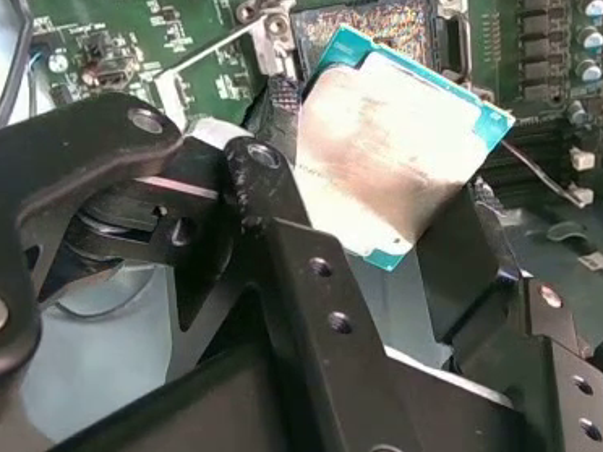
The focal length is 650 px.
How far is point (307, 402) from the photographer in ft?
0.224

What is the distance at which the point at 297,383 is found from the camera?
7.2 cm

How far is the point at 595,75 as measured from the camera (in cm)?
26.2

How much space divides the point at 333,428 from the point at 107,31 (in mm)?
247

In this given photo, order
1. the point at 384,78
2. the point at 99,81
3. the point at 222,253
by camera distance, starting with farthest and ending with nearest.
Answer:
the point at 99,81 > the point at 384,78 > the point at 222,253

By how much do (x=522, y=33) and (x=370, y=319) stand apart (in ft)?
0.705

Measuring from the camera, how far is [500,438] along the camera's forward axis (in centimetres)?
8.5

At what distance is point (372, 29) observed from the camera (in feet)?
0.856

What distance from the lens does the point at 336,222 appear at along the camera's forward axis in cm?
15.3

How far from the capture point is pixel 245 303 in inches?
3.64

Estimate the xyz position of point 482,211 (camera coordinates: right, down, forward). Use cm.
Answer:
(4.0, -0.3, 14.0)

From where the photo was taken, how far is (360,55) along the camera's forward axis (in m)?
0.131

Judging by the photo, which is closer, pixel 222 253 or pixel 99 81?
pixel 222 253

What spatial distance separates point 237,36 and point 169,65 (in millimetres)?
34

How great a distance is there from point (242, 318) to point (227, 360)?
1.6 centimetres

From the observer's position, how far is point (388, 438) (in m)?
0.066

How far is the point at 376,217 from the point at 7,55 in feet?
0.734

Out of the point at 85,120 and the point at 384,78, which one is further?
the point at 384,78

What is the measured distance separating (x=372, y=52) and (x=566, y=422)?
0.080 meters

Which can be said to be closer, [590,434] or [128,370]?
[590,434]

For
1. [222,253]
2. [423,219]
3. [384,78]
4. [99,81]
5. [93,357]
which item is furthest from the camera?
[93,357]

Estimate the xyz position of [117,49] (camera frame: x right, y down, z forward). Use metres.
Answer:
(-0.079, -0.076, 0.277)

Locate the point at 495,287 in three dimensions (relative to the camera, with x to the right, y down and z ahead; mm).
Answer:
(38, 12, 124)
